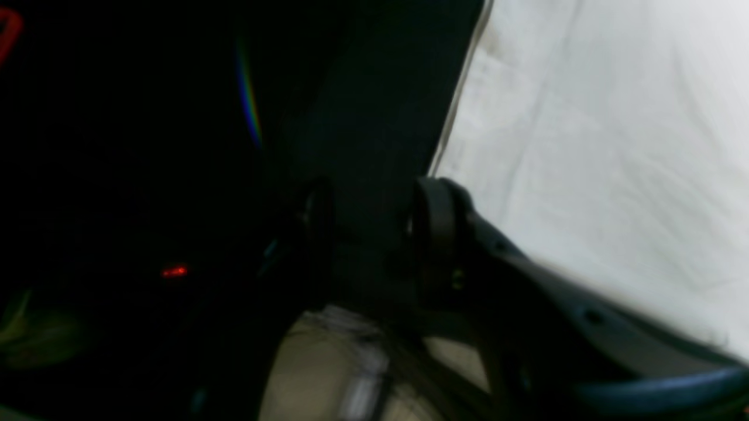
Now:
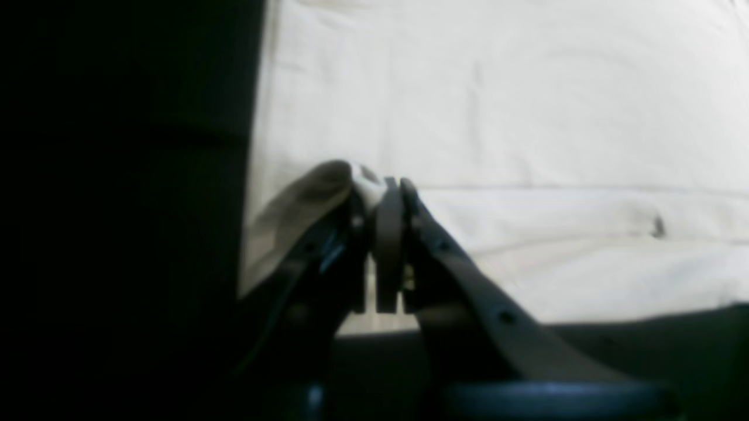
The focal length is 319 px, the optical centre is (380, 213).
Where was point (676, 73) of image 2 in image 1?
out of view
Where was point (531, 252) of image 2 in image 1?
[658, 97]
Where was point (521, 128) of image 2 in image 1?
[664, 15]
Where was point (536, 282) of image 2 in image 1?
[658, 119]
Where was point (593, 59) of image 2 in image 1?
out of view
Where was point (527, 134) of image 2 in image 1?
[668, 21]
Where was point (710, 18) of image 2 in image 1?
out of view
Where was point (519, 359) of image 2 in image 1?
on the gripper
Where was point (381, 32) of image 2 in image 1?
out of view
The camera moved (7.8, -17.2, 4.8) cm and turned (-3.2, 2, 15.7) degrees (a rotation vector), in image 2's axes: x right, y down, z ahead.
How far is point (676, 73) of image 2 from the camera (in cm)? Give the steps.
Match in image 1: out of view, so can't triangulate
Depth ≈ 24.0 cm
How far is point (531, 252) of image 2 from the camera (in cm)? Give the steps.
Match in image 1: (658, 97)
Lens distortion: small
Corrected for the turn = (658, 97) rotated by (3.2, -2, -15.7) degrees = (603, 10)
Shift in y = 10 - 252 = -242 px
Pixels from centre = 10 - 213 = -203 px
Depth = (focal length * move down - pixels from centre * move ahead) / shift = (319 * (-17.2) - (-203) * 4.8) / (-242) = (-5486.8 - (-974.4)) / (-242) = -4512.4 / (-242) = 18.6 cm
